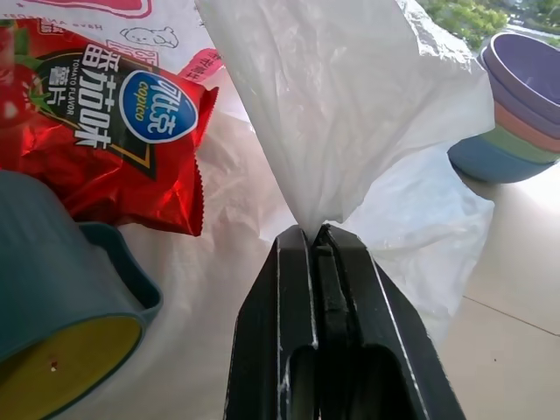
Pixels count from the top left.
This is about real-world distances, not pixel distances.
the spot at pixel (291,287) → the spot at pixel (178,281) length = 134 millimetres
camera-nearest of the spot at pixel (322,124) and the spot at pixel (26,151) = the spot at pixel (322,124)
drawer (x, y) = not visible
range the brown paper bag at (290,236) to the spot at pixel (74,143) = no brown paper bag in view
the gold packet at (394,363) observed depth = no gold packet in this image
